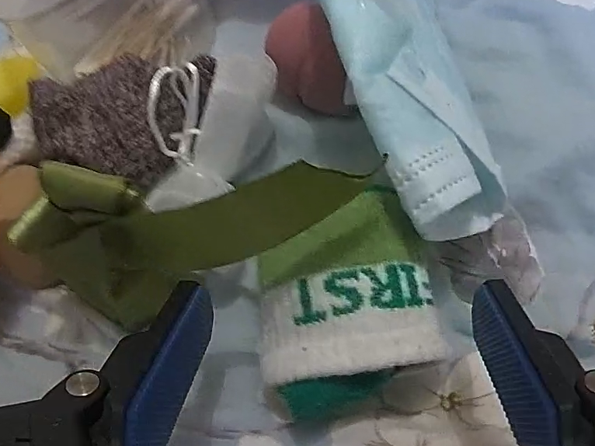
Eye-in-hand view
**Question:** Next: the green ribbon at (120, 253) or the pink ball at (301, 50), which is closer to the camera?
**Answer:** the green ribbon

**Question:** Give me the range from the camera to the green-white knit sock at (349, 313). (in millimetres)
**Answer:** around 115mm

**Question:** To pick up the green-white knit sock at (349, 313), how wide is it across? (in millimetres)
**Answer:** around 50mm

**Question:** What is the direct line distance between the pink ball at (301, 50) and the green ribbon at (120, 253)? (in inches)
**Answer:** around 3.9in

